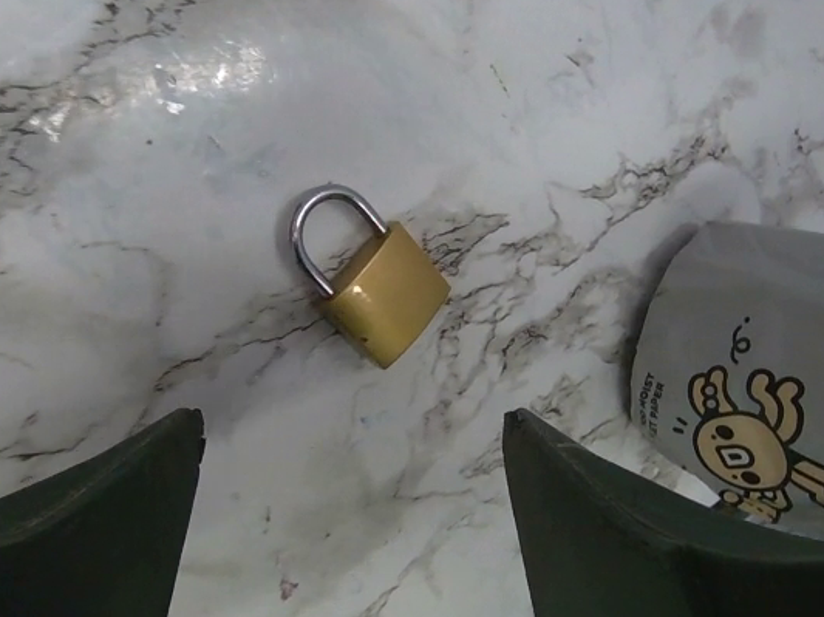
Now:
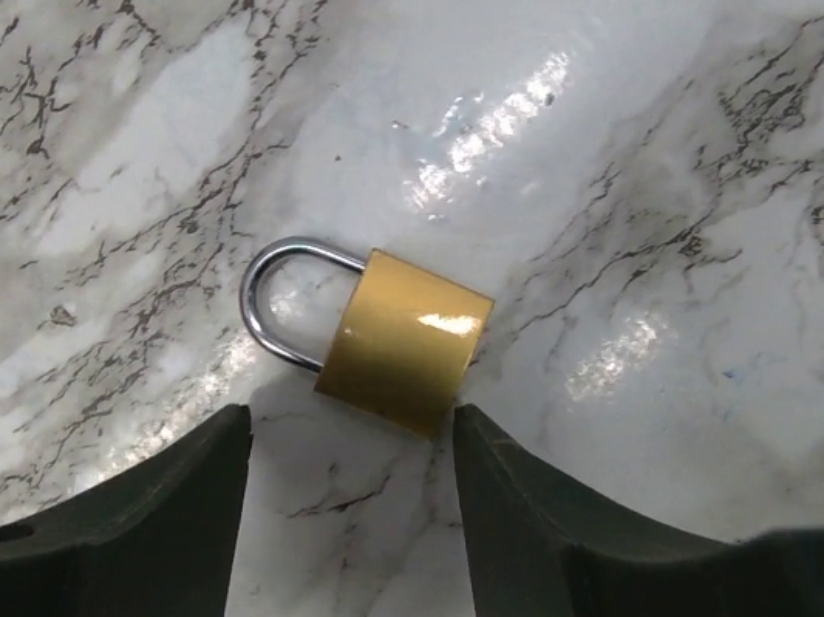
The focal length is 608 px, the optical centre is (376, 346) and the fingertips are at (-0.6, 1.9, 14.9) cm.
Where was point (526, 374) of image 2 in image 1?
[233, 382]
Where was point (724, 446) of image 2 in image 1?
[342, 467]
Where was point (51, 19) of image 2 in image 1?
out of view
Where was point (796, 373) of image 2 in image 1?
[398, 429]
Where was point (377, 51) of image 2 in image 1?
[219, 72]
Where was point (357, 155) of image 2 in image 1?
[168, 148]
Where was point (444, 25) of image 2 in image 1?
[277, 86]
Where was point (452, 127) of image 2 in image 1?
[252, 166]
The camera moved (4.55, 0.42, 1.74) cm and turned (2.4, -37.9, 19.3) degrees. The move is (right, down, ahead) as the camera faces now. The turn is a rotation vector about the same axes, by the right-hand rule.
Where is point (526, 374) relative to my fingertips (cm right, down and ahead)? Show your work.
Match in image 1: (233, 382)
Lens distortion: small
Without the rotation = (233, 382) rotated by (-2.4, 37.9, -19.3) degrees = (675, 388)
Disparity in x = 675 - 526 = 149 px
Pixels from centre = 675 - 376 = 299 px
Depth = (focal length * move right - pixels from centre * move ahead) / disparity = (608 * 4.55 - 299 * 1.74) / 149 = (2766.4 - 520.26) / 149 = 2246.14 / 149 = 15.1 cm
Right of the camera = (x - centre x) * depth / focal length = (526 - 376) * 15.1 / 608 = 3.7 cm
Down from the camera = (y - centre y) * depth / focal length = (374 - 346) * 15.1 / 608 = 0.7 cm
Offset = (right, down, depth) - fingertips = (3.7, 0.7, 15.1) - (-0.6, 1.9, 14.9) = (4.3, -1.2, 0.2) cm
Between the fingers? maybe
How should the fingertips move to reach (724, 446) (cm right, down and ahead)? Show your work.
Match in image 1: (342, 467)
Lens distortion: small
Without the rotation = (342, 467) rotated by (-2.4, 37.9, -19.3) degrees = (855, 451)
Disparity in x = 855 - 724 = 131 px
Pixels from centre = 855 - 376 = 479 px
Depth = (focal length * move right - pixels from centre * move ahead) / disparity = (608 * 4.55 - 479 * 1.74) / 131 = (2766.4 - 833.46) / 131 = 1932.94 / 131 = 14.8 cm
Right of the camera = (x - centre x) * depth / focal length = (724 - 376) * 14.8 / 608 = 8.5 cm
Down from the camera = (y - centre y) * depth / focal length = (446 - 346) * 14.8 / 608 = 2.4 cm
Offset = (right, down, depth) - fingertips = (8.5, 2.4, 14.8) - (-0.6, 1.9, 14.9) = (9.1, 0.5, -0.1) cm
Between the fingers? no
